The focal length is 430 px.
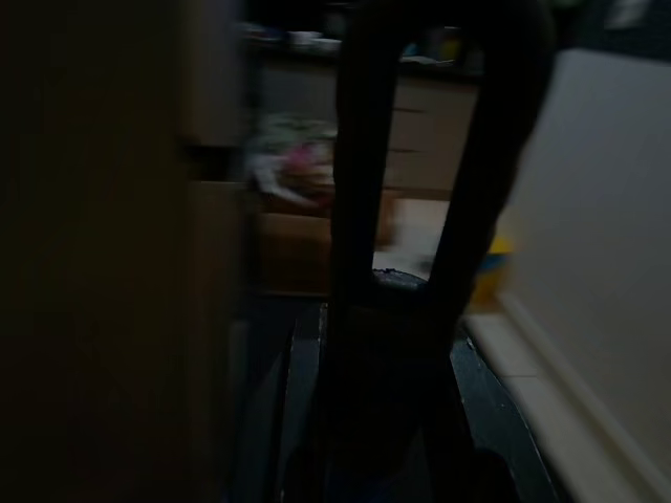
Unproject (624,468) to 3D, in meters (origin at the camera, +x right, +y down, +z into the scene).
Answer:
(0.641, 0.492, 0.960)

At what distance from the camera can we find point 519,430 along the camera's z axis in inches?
2.74

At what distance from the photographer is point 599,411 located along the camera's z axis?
102.1 centimetres

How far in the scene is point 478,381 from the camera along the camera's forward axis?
0.075 m

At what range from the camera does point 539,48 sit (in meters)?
0.063

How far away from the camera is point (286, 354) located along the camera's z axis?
79 millimetres

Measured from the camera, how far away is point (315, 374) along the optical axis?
0.076 metres

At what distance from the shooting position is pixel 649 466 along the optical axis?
0.918m

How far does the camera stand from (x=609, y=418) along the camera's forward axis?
3.270 feet

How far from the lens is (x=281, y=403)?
68mm
